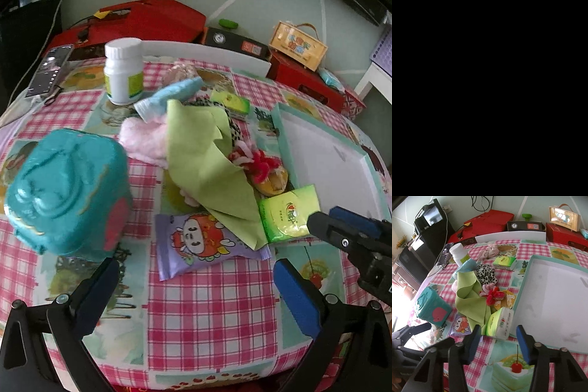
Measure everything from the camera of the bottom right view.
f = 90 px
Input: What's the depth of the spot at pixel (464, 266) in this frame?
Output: 22.7cm
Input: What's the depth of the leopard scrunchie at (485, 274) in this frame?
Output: 22.0cm
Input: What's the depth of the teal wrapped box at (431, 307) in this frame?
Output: 18.6cm
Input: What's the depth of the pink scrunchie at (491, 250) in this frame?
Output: 32.6cm
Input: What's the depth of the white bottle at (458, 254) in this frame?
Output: 29.3cm
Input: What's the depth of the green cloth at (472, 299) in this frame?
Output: 18.7cm
